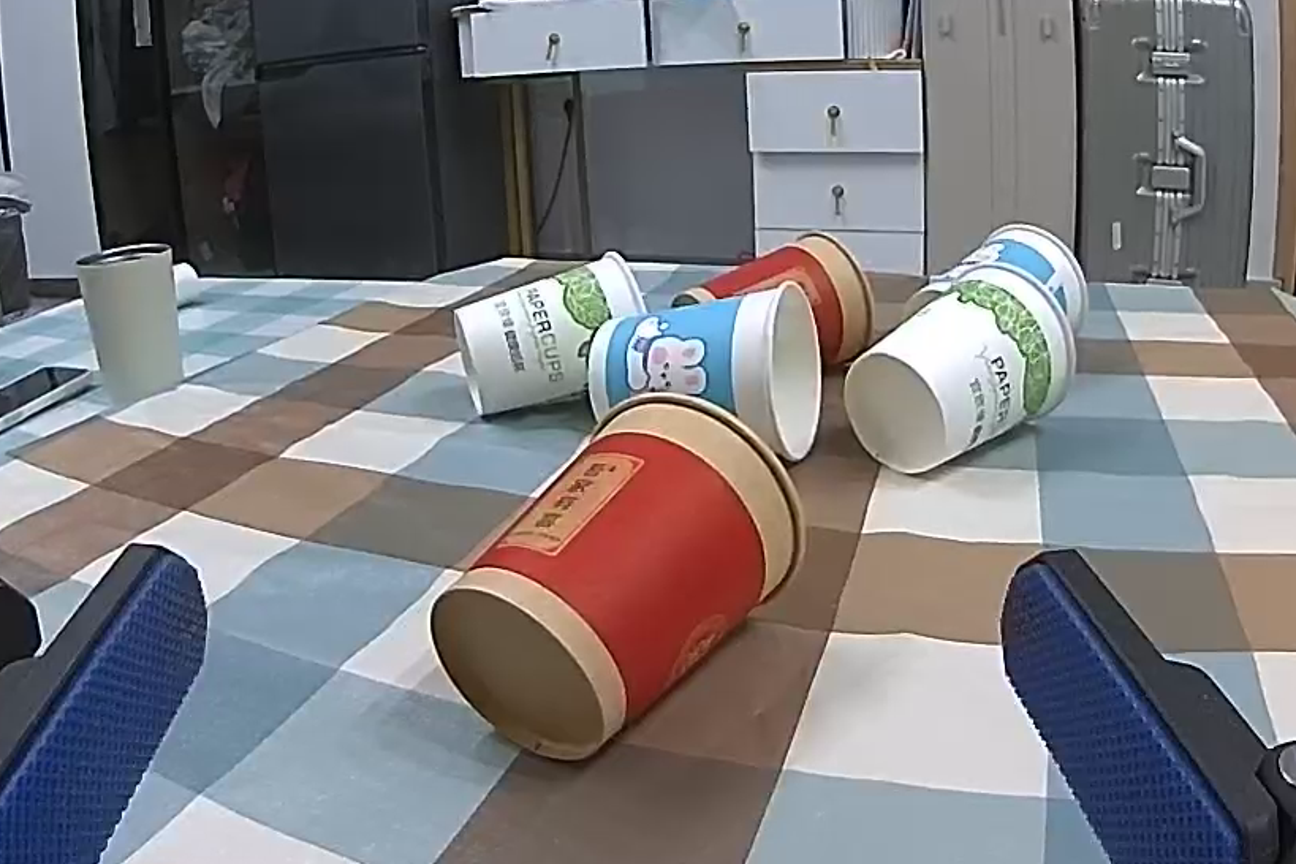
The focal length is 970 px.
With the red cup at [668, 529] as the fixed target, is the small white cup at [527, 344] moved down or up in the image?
down
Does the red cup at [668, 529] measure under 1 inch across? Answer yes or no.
no
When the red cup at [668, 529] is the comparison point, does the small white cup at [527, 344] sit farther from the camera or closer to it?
farther
